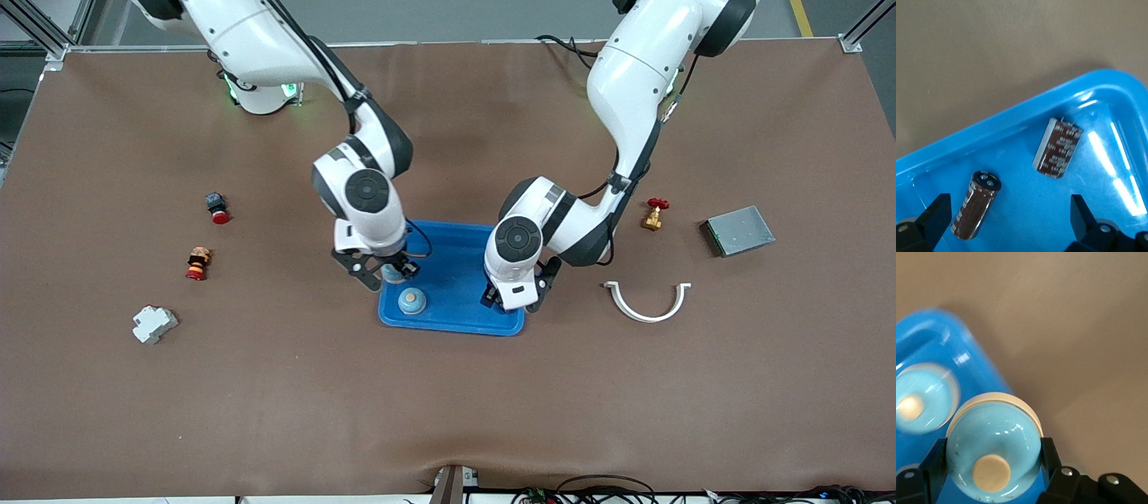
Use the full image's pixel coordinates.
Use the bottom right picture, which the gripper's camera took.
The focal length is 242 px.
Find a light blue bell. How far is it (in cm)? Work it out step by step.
Position in the image: (994, 450)
Endpoints: (947, 443), (1040, 452)
Apparent size = √((1040 − 947)² + (452 − 443)²) = 93 px
True size ≈ 5.2 cm
Distance = focal length × true size / apparent size = 242 × 5.2 / 93 = 13.5 cm
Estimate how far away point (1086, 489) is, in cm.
10.6
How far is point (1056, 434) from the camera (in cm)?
24.6
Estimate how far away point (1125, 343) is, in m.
0.236
